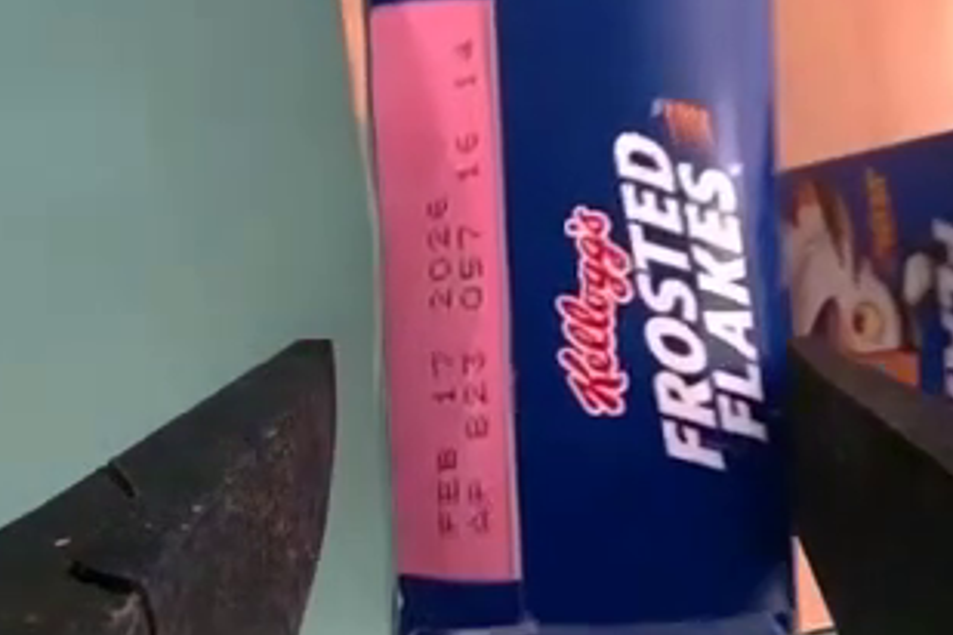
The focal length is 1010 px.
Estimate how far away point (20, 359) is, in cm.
25.0
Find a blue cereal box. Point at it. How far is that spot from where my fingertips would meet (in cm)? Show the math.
Where the fingertips would meet: pixel (583, 393), depth ≈ 10.9 cm
Blue cereal box: pixel (569, 57), depth ≈ 9.6 cm
Forward = object depth - fingertip depth = 9.6 - 10.9 = -1.3 cm
Right of the fingertips ≈ -0.3 cm
Down from the fingertips ≈ -3.4 cm
Distance = sqrt(forward^2 + right^2 + down^2) = sqrt((-1.3)^2 + (-0.3)^2 + (-3.4)^2) = 3.7 cm
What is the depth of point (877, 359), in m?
0.160
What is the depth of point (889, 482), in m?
0.082
